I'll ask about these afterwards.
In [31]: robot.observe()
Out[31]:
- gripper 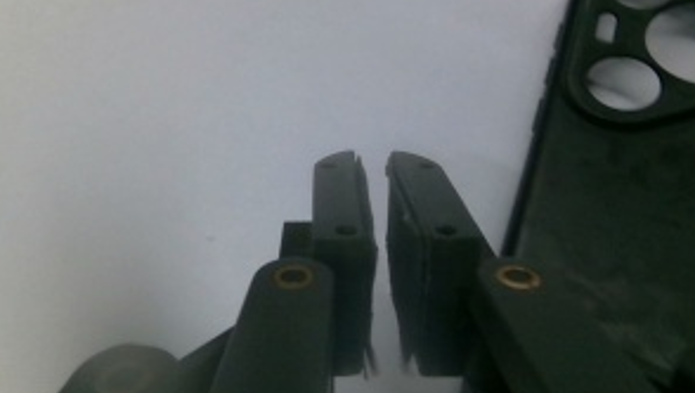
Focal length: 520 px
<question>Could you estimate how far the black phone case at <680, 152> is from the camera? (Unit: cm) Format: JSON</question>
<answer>{"result_cm": 13.0}</answer>
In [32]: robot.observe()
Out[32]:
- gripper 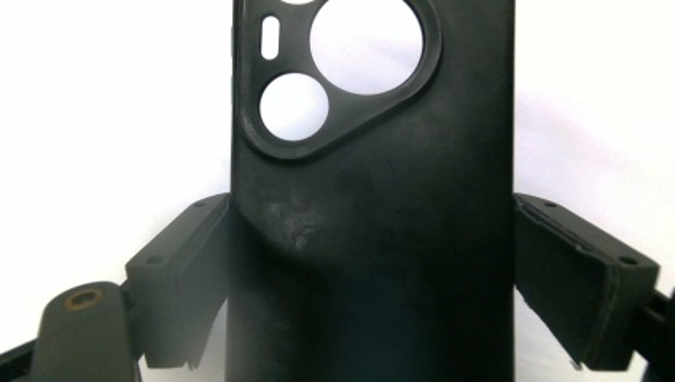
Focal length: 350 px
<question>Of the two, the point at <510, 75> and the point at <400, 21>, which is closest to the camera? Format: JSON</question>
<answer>{"result": "point at <510, 75>"}</answer>
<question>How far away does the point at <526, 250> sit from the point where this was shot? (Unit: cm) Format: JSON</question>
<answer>{"result_cm": 7.9}</answer>
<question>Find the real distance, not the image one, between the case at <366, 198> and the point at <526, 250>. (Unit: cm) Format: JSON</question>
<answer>{"result_cm": 3.9}</answer>
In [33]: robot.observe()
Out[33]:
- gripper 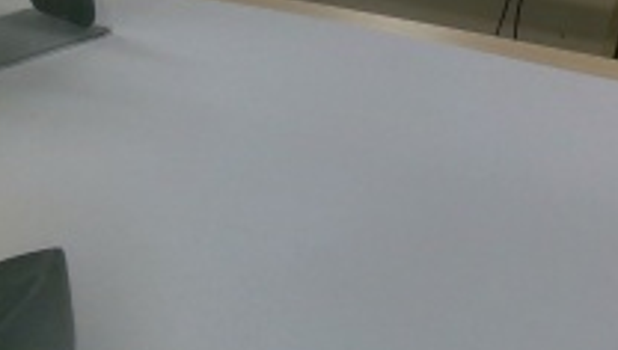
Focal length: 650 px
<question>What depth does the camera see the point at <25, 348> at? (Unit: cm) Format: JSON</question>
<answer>{"result_cm": 7.6}</answer>
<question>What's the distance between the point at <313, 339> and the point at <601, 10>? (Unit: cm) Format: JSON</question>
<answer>{"result_cm": 144.2}</answer>
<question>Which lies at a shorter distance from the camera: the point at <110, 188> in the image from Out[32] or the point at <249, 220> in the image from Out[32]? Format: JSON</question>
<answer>{"result": "point at <249, 220> in the image from Out[32]"}</answer>
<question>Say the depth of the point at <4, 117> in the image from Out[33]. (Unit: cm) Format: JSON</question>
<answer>{"result_cm": 35.7}</answer>
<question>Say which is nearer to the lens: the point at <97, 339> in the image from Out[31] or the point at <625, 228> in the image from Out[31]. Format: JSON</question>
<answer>{"result": "point at <625, 228> in the image from Out[31]"}</answer>
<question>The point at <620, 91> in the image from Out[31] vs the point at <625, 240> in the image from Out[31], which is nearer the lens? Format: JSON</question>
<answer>{"result": "point at <625, 240> in the image from Out[31]"}</answer>
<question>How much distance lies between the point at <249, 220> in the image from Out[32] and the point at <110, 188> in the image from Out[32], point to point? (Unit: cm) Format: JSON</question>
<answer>{"result_cm": 12.3}</answer>
